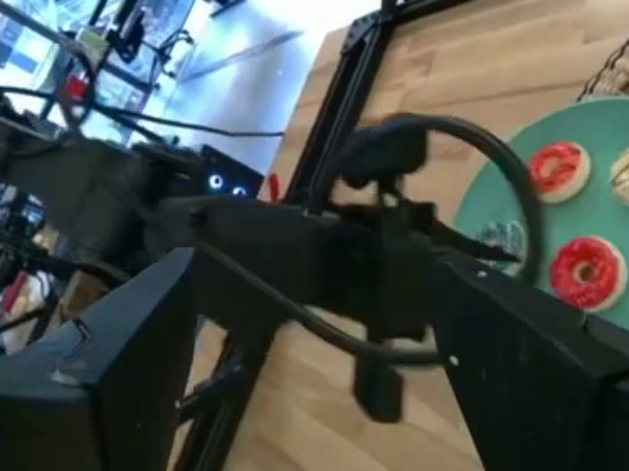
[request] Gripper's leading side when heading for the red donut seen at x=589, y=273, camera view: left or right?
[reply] Right.
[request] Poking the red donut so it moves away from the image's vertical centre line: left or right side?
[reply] Left.
